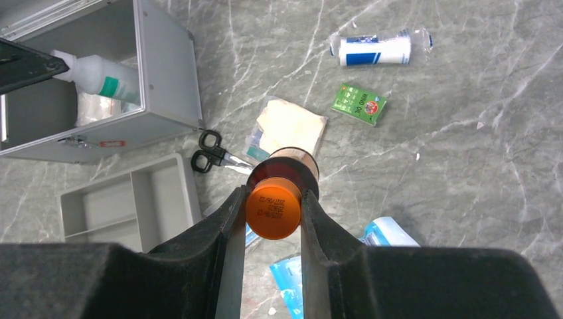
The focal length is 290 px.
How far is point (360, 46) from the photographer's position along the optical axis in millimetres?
338

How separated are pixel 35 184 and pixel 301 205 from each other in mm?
604

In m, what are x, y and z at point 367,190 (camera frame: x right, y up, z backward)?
(0.098, -0.039, -0.349)

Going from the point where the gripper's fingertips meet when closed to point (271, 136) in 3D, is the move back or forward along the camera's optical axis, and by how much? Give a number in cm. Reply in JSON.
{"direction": "forward", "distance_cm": 23.0}

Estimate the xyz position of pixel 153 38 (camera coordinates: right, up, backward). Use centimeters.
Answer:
(-16.2, 14.4, -34.6)

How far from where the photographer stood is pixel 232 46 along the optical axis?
0.423 metres

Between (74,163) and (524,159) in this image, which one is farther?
(74,163)

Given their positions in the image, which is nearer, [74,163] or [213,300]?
[213,300]

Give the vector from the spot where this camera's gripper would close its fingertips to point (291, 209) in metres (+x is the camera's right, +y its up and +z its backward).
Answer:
(0.008, -0.006, 0.011)

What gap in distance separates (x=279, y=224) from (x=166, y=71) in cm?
30.0

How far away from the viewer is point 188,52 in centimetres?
42.2

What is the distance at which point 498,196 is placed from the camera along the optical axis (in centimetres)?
30.9

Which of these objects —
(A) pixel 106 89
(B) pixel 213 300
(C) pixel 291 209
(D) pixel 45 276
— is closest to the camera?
(D) pixel 45 276

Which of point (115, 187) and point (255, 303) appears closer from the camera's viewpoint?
point (255, 303)

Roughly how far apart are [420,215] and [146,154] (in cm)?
39.8

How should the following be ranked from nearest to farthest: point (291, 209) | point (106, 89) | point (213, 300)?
point (213, 300) → point (291, 209) → point (106, 89)

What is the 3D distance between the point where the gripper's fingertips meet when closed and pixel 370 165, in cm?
22.9

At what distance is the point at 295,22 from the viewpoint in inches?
15.68

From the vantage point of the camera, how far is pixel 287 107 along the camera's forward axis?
37.1 cm

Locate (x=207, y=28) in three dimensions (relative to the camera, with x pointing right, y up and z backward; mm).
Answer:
(-122, 198, -439)

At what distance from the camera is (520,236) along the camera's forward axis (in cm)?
30.0

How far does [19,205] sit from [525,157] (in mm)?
779

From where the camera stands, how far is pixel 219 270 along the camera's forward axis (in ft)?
0.233

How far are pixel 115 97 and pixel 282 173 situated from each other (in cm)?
29.3

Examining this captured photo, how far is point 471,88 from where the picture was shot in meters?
0.327

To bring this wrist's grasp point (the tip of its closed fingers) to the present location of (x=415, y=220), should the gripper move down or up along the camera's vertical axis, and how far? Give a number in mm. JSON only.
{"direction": "down", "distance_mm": 54}

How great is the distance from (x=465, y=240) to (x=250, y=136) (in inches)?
11.28
